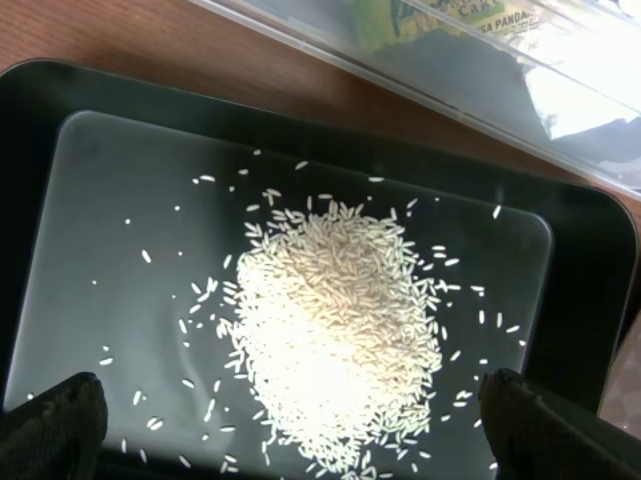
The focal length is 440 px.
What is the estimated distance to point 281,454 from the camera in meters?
0.214

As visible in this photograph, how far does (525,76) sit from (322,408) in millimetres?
180

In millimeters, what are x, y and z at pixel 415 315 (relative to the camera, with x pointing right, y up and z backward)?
(47, -37, -218)

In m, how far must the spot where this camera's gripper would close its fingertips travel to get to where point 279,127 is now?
0.119

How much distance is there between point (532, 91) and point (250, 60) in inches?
5.12

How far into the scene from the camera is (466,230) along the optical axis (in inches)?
8.69

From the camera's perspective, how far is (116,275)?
0.662ft

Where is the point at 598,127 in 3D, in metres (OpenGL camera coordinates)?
(0.125, 0.051, -0.202)

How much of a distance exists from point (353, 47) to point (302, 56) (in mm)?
25

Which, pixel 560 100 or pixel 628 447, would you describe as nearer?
pixel 628 447

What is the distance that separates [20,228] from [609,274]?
0.262 metres

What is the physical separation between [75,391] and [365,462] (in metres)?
0.174

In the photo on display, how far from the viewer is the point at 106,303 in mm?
202

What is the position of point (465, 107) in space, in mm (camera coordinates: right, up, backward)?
(69, 64, -214)

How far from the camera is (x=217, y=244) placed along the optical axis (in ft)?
0.677

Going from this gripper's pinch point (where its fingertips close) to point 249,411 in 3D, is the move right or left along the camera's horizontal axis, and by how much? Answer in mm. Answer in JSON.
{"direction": "left", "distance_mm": 28}

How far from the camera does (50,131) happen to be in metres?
0.191

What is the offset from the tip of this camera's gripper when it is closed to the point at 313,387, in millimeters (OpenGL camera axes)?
(4, -39, -119)

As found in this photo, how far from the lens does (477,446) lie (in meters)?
0.225

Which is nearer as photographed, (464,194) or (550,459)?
(550,459)

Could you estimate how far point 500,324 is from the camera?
22.4 centimetres

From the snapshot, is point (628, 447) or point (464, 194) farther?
point (464, 194)

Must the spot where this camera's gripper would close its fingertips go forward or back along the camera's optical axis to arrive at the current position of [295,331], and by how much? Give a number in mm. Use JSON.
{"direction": "forward", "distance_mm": 117}

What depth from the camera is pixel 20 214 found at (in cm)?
18.5

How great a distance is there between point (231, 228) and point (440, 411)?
13.9 cm
